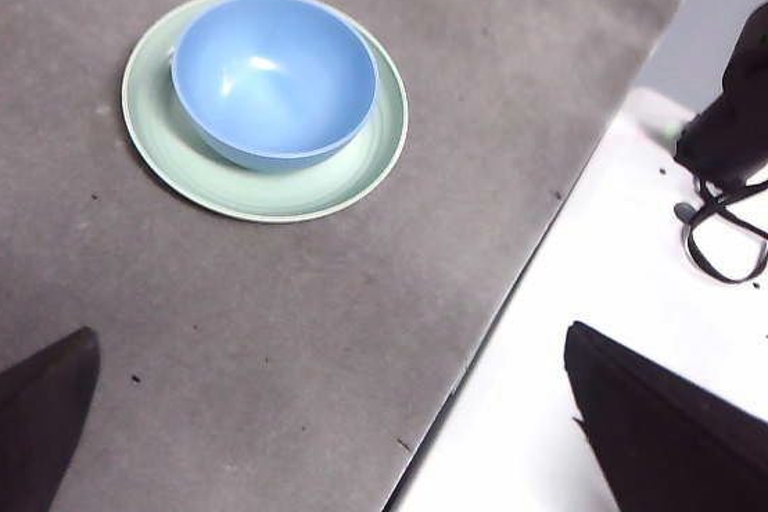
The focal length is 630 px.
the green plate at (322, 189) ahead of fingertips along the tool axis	30.2 cm
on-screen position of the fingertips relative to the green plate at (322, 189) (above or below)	below
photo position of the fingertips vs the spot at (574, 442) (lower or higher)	higher
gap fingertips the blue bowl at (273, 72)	37.5 cm
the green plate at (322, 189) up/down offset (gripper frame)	down by 8.0 cm
